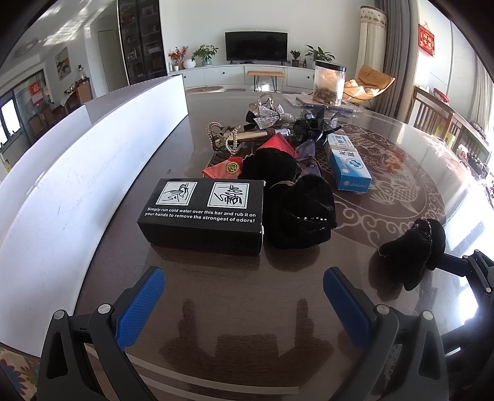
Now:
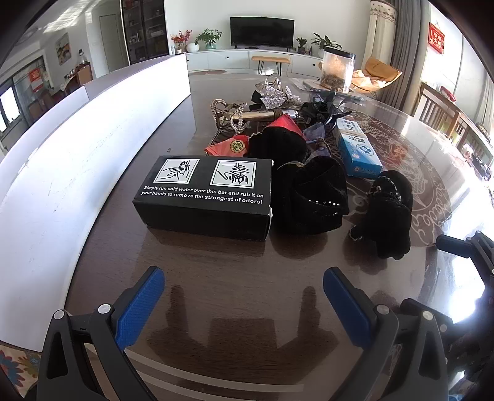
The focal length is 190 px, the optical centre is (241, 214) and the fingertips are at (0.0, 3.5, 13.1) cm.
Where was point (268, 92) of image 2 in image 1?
[261, 112]
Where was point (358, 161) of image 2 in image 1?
[347, 176]
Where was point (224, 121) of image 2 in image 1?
[220, 142]
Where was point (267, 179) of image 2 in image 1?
[259, 199]
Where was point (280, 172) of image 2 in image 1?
[271, 192]
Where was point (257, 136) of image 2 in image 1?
[251, 158]
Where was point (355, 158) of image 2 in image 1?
[344, 173]
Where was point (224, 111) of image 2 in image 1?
[219, 134]
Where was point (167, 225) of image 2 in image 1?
[168, 243]
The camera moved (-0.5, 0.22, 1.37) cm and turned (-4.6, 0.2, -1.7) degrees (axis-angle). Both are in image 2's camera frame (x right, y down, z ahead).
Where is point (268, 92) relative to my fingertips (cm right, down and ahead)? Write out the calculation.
Same point in image 1: (261, 112)
Lens distortion: too large to triangulate
Depth ~ 22.9 cm
Right of the camera ~ 3.7 cm
Down from the camera ~ -17.3 cm
From the fingertips = (right, down, depth) - fingertips = (3.7, -17.3, 22.9) - (0.0, 3.5, 13.1) = (3.7, -20.8, 9.8) cm
Between the fingers? no
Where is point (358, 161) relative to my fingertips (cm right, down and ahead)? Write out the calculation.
Same point in image 1: (347, 176)
Lens distortion: too large to triangulate
Depth ~ 17.0 cm
Right of the camera ~ 12.4 cm
Down from the camera ~ -5.6 cm
From the fingertips = (right, down, depth) - fingertips = (12.4, -5.6, 17.0) - (0.0, 3.5, 13.1) = (12.4, -9.1, 3.9) cm
Between the fingers? no
